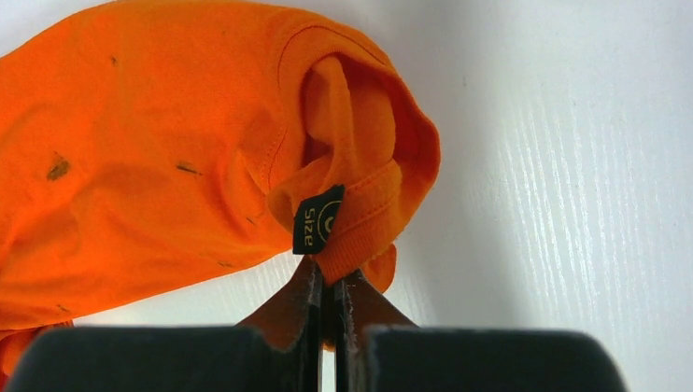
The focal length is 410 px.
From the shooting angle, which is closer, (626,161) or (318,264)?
(318,264)

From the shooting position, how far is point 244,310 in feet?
0.940

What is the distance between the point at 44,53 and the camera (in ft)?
0.856

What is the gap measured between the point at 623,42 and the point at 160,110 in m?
0.265

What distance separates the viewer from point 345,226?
123 millimetres

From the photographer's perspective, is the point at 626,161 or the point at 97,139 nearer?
the point at 626,161

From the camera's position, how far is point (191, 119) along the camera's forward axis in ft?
0.808

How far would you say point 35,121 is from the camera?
276 millimetres

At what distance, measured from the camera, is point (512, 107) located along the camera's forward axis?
232mm

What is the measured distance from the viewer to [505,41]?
0.742 ft

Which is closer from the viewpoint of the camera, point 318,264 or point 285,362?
point 285,362

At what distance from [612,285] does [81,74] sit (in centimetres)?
35.8

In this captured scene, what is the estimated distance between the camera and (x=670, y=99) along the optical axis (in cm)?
21.9

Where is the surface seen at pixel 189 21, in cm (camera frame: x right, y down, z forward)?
(-9.1, -10.0, 22.9)

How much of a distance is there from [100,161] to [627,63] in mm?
329

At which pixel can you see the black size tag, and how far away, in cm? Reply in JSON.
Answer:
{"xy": [317, 220], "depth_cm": 11.8}

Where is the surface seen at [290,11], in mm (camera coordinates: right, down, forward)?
(-30, -98, 214)

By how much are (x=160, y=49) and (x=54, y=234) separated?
0.168 metres
